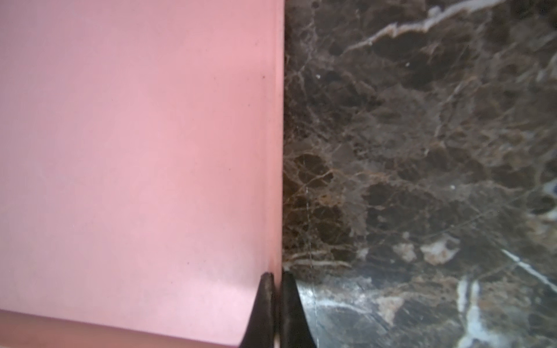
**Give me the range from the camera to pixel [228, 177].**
9.7 cm

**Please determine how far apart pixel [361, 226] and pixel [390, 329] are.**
5.3 cm

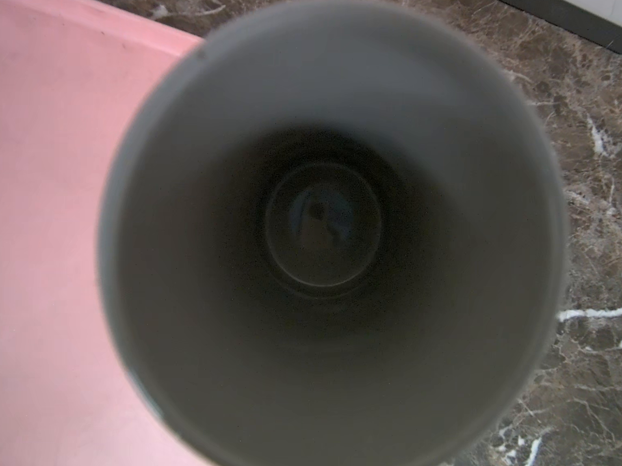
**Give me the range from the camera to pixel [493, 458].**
19.3 cm

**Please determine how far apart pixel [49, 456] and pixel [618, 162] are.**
42.7 cm

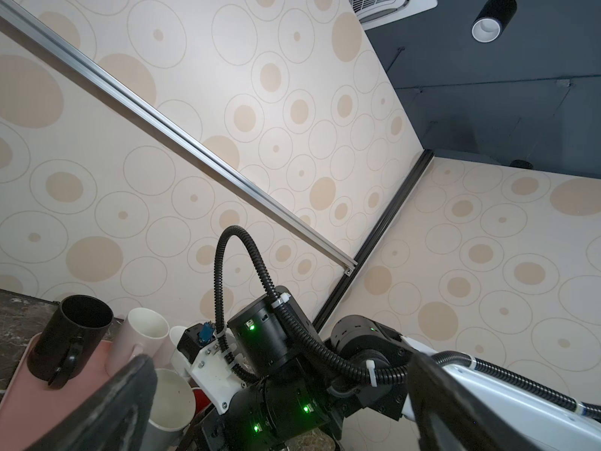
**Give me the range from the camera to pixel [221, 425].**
25.1 cm

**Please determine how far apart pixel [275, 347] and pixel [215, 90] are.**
53.3 cm

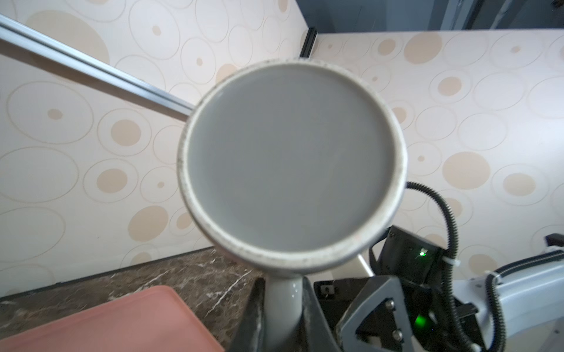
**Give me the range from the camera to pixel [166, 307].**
44.3 cm

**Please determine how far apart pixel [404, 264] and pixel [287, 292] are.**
25.0 cm

